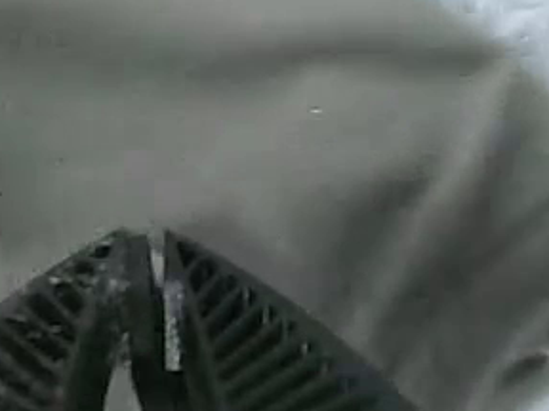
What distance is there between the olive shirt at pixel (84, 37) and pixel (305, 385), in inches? ~4.0 in.
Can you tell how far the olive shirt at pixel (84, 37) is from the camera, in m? ~0.177 m.
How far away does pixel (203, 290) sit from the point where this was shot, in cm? ~12.2 cm.
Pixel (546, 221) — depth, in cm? ~19.7 cm.
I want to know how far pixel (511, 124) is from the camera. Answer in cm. ~19.9 cm.
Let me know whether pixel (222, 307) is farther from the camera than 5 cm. Yes.
